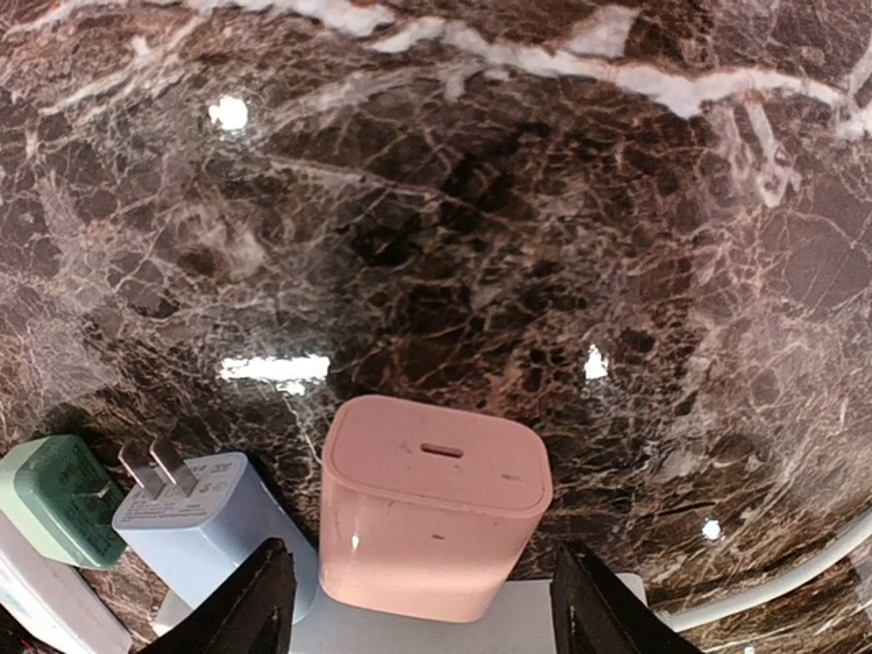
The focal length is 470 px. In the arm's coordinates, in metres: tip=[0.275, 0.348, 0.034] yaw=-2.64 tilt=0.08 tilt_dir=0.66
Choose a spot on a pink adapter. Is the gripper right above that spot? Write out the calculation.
Pink adapter: at (438, 493)
Spot straight below the gripper: (424, 565)
Offset right in the picture ≈ 0.003 m
Offset up in the picture ≈ 0.029 m
Picture right, in the arm's axes = (cos(yaw), sin(yaw)) = (cos(-2.64), sin(-2.64)) = (-0.877, -0.481)
Picture up, in the arm's axes = (-sin(yaw), cos(yaw)) = (0.481, -0.877)
Move = offset right × picture right + offset up × picture up = 0.003 × (-0.877, -0.481) + 0.029 × (0.481, -0.877) = (0.011, -0.027) m
New position = tip + move = (0.275, 0.348) + (0.011, -0.027) = (0.286, 0.321) m
Distance to move = √(0.011² + (-0.027)²) = 0.029 m
Lined up (within 0.02 m)? 0.029 ≥ 0.02, so no
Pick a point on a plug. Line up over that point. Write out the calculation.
Plug: at (198, 514)
Spot straight below the gripper: (424, 565)
Offset right in the picture ≈ -0.050 m
Offset up in the picture ≈ 0.011 m
Picture right, in the arm's axes = (cos(yaw), sin(yaw)) = (cos(-2.64), sin(-2.64)) = (-0.877, -0.481)
Picture up, in the arm's axes = (-sin(yaw), cos(yaw)) = (0.481, -0.877)
Move = offset right × picture right + offset up × picture up = -0.050 × (-0.877, -0.481) + 0.011 × (0.481, -0.877) = (0.049, 0.014) m
New position = tip + move = (0.275, 0.348) + (0.049, 0.014) = (0.324, 0.362) m
Distance to move = √(0.049² + 0.014²) = 0.051 m
Lined up already (within 0.02 m)? 0.051 ≥ 0.02, so no
